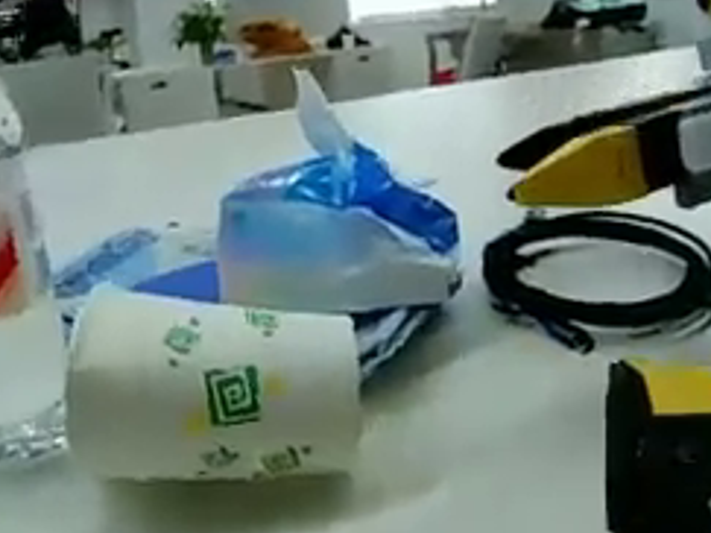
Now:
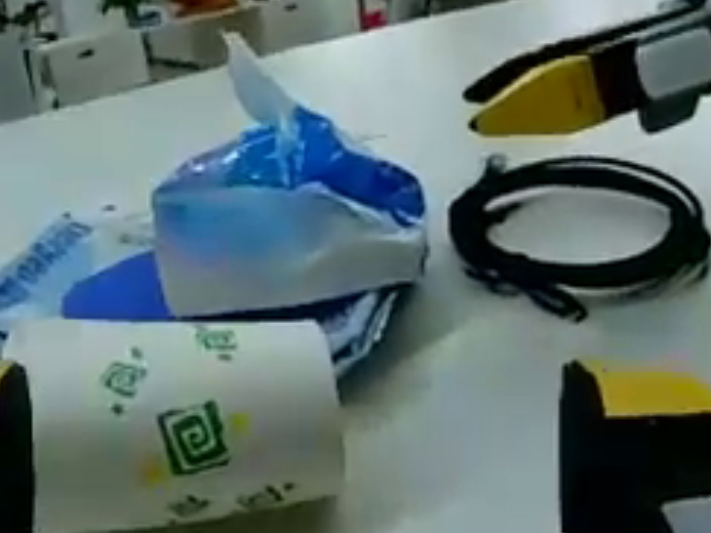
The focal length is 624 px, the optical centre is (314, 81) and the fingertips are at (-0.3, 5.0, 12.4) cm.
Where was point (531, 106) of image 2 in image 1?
[573, 177]
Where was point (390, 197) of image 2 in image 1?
[429, 227]
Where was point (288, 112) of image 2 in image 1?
[346, 146]
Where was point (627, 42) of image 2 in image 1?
[670, 114]
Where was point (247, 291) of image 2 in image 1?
[292, 296]
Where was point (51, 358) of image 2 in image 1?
[118, 320]
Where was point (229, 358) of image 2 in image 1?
[271, 335]
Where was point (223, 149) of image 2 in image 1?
[285, 171]
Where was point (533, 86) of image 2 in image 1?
[578, 156]
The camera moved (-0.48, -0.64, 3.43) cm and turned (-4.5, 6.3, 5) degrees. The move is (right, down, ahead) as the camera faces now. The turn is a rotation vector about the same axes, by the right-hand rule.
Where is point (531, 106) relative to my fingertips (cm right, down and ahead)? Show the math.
In image 1: (573, 177)
Lens distortion: too large to triangulate
Depth ≈ 25.2 cm
Right of the camera ≈ 9.2 cm
Down from the camera ≈ 1.1 cm
Offset = (right, down, depth) − fingertips = (9.2, 1.1, 25.2) − (-0.3, 5.0, 12.4) = (9.5, -3.9, 12.8) cm
Between the fingers? no
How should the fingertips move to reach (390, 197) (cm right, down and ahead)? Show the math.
In image 1: (429, 227)
Lens distortion: too large to triangulate
Depth ≈ 24.5 cm
Right of the camera ≈ 3.1 cm
Down from the camera ≈ 4.7 cm
Offset = (right, down, depth) − fingertips = (3.1, 4.7, 24.5) − (-0.3, 5.0, 12.4) = (3.4, -0.3, 12.1) cm
Between the fingers? no
